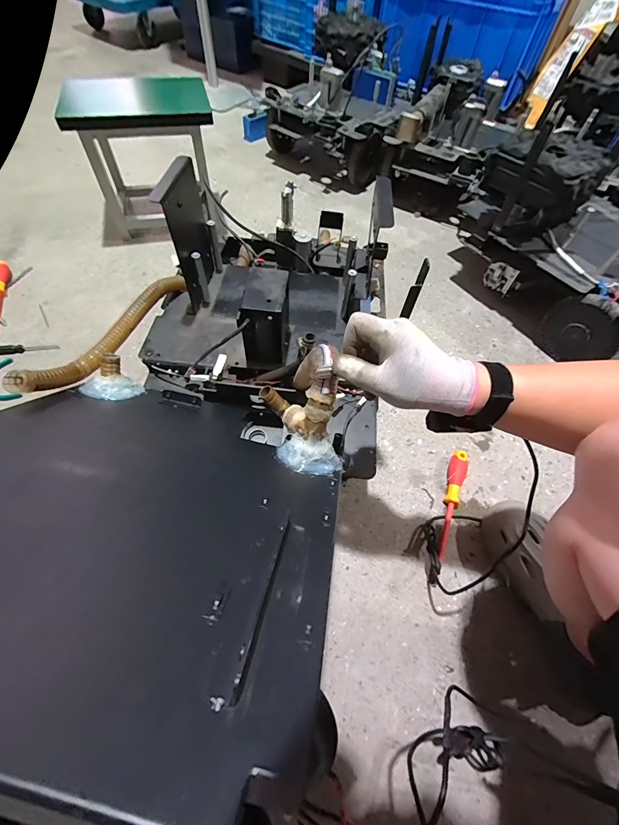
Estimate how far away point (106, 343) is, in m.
0.51
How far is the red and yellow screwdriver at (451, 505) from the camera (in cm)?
64.1
